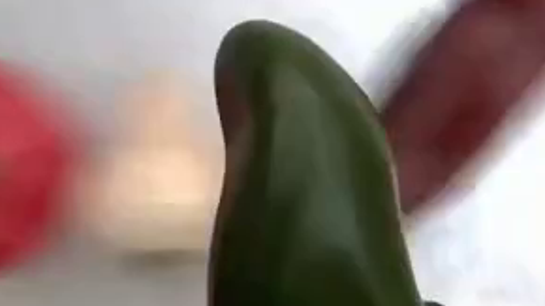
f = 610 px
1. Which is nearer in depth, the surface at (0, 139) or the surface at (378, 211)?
The surface at (378, 211)
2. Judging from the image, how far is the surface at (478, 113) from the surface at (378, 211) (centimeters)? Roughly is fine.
10 cm
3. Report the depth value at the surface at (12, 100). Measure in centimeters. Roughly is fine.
16 cm
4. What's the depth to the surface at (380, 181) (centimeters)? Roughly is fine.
8 cm
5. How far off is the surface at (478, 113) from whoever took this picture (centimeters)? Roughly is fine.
17 cm
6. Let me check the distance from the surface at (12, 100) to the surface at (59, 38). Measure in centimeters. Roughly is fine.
6 cm
